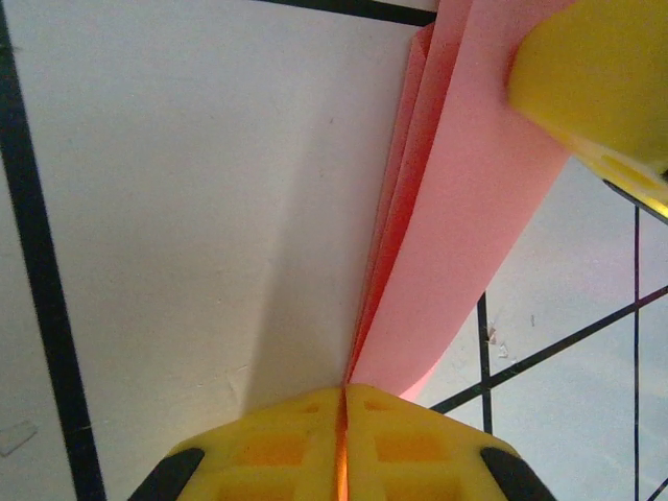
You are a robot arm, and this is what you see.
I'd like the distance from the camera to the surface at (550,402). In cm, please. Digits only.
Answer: 14.3
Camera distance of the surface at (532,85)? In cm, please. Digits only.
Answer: 7.7
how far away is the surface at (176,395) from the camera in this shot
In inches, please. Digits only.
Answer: 2.9
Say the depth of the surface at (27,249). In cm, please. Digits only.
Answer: 6.1
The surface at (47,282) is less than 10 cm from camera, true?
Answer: Yep.
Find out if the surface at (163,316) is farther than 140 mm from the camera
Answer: Nope.
